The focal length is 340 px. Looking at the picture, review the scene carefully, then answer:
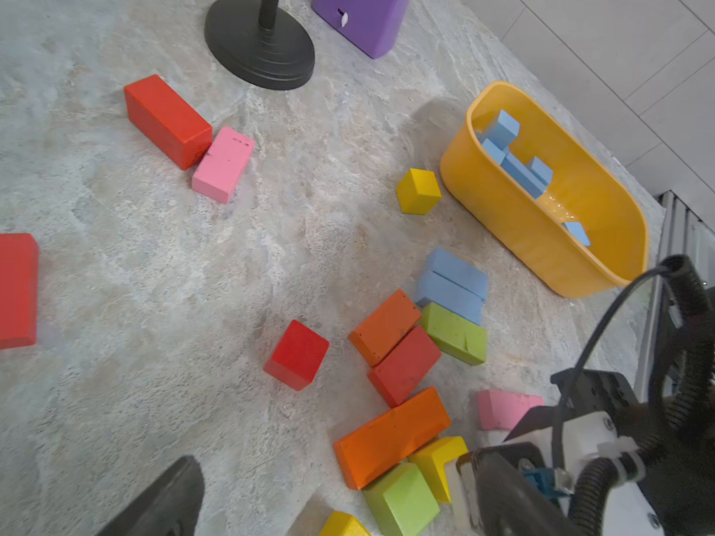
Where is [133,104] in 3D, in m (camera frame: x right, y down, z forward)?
(-0.161, -0.110, 0.240)

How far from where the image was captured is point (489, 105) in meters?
0.40

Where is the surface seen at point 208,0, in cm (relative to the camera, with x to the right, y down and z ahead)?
(-15.3, -25.8, 34.7)

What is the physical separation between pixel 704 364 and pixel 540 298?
22.1cm

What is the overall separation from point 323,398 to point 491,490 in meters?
0.16

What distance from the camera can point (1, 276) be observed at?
0.571 ft

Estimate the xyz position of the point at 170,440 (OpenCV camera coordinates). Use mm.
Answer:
(-106, 91, 188)

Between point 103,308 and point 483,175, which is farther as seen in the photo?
point 483,175

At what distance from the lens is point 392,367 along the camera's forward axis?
24.8 cm

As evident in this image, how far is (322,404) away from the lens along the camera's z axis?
9.08 inches

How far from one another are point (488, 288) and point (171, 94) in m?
0.32

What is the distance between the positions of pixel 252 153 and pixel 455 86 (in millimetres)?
323

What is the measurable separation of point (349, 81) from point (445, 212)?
17.6 centimetres

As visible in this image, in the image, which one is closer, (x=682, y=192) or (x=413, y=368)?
(x=413, y=368)

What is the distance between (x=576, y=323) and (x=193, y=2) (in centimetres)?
50.3

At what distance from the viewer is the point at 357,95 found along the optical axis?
0.38m

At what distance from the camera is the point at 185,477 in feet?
0.27

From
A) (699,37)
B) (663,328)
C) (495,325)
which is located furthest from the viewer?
(699,37)

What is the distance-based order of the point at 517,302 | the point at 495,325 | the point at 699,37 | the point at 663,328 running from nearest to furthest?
the point at 495,325 < the point at 517,302 < the point at 663,328 < the point at 699,37

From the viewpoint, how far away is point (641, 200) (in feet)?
1.88

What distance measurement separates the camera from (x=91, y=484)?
16.7cm

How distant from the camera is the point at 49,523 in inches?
6.12

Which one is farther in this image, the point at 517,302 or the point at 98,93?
the point at 517,302
